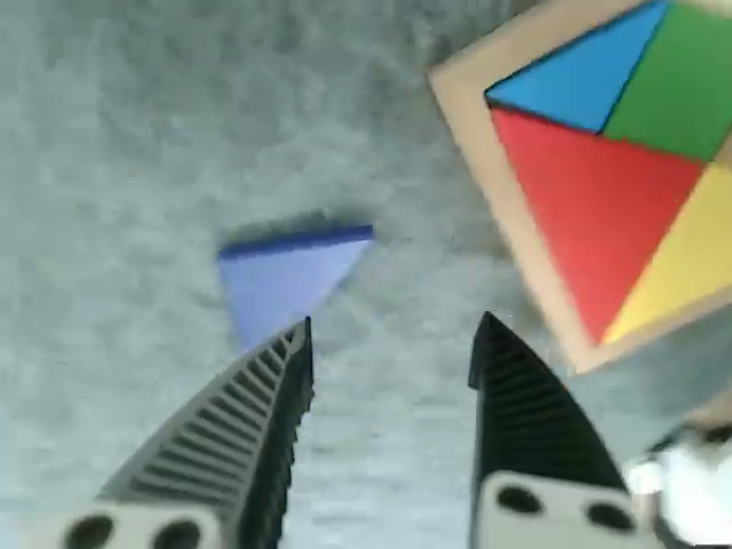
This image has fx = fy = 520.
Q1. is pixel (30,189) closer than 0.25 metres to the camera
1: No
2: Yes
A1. 2: Yes

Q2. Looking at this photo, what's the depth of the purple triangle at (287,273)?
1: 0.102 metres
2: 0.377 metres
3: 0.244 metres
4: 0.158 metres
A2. 4: 0.158 metres

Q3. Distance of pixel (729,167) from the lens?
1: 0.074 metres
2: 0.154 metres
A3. 2: 0.154 metres

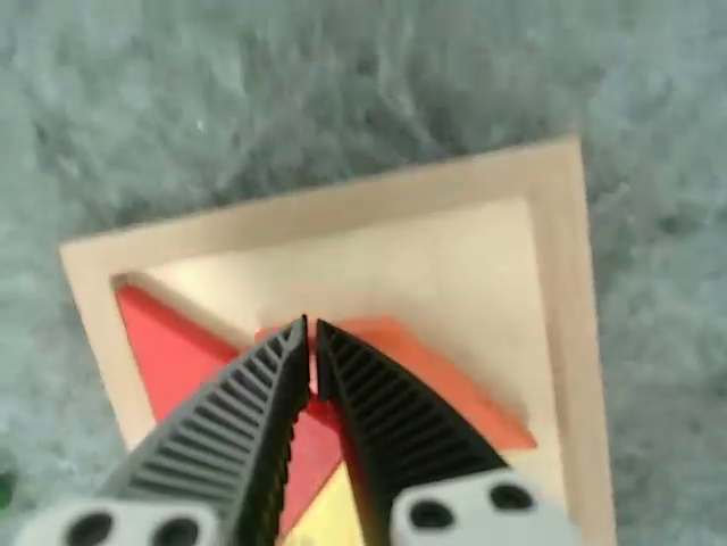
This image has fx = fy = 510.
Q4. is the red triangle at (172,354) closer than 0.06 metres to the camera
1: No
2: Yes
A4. 1: No

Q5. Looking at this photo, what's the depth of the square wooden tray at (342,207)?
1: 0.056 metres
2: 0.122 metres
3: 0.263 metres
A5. 2: 0.122 metres

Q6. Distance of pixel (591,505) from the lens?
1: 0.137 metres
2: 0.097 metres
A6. 1: 0.137 metres

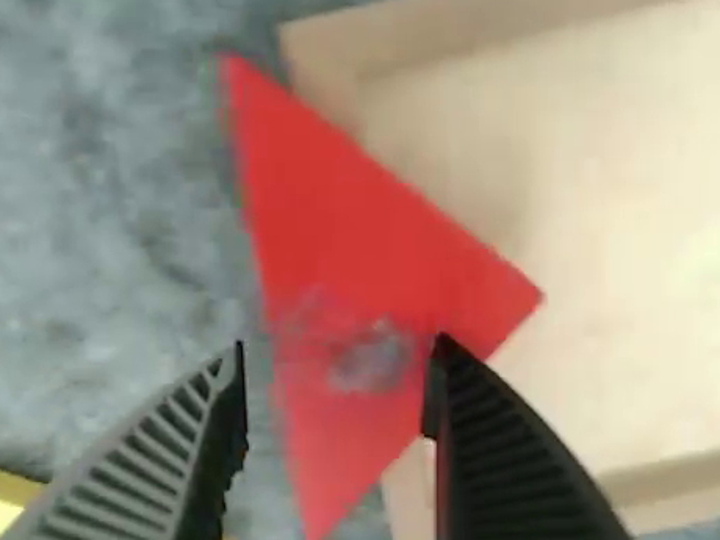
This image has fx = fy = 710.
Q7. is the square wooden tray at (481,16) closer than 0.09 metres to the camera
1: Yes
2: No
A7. 2: No

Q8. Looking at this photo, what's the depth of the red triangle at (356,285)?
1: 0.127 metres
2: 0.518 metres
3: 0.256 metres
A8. 1: 0.127 metres

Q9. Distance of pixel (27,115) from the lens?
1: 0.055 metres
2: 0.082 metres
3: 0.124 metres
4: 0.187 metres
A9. 3: 0.124 metres

